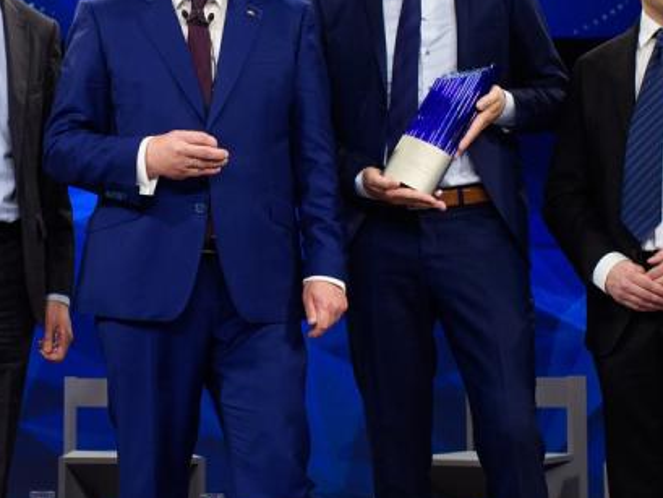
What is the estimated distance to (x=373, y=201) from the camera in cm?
282

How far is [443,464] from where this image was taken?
15.6 ft

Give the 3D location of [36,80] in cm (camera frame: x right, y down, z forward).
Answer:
(-61, -35, 288)

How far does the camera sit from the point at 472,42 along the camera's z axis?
2847mm

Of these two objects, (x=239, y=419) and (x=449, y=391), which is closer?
(x=239, y=419)

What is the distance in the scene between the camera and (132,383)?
2.52 m

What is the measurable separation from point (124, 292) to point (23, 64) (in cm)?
64

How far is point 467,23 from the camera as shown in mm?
2852

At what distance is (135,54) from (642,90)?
1.05 metres

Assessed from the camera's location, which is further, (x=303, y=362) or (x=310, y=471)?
(x=310, y=471)

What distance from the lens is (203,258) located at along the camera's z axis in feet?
8.31

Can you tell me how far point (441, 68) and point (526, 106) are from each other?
0.60 feet

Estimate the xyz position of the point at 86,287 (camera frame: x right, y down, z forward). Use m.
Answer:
(-0.44, 0.07, 2.54)

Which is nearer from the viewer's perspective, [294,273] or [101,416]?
[294,273]

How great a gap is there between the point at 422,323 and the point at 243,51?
65cm

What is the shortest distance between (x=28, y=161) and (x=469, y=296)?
3.00 feet

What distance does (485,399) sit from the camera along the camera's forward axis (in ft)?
9.05

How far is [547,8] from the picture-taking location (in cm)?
597

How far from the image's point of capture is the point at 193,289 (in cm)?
251

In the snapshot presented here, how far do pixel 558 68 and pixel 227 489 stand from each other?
12.5 ft

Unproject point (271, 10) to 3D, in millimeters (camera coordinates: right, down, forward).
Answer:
(-112, -449, 2636)
